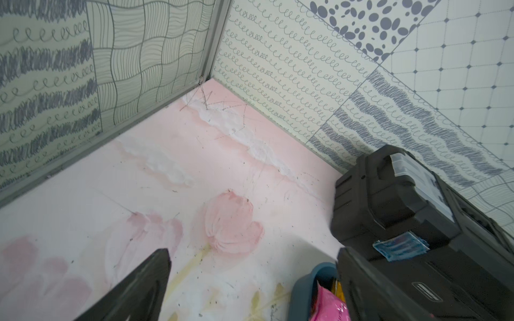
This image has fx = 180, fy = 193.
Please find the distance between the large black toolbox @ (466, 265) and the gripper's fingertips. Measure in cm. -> 42.7 cm
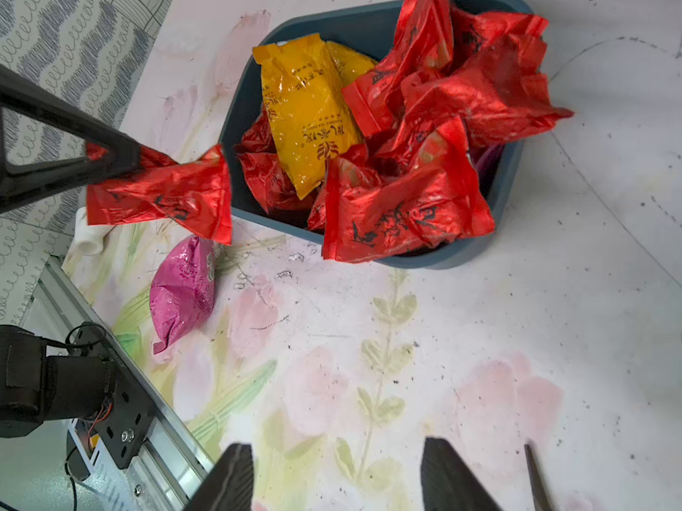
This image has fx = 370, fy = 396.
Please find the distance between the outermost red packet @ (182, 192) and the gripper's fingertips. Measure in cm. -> 16.3 cm
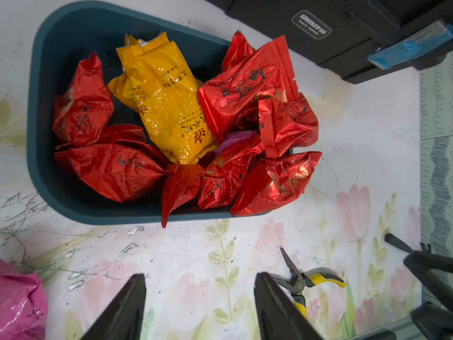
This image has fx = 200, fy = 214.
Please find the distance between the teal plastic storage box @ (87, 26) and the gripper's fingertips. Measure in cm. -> 19.5 cm
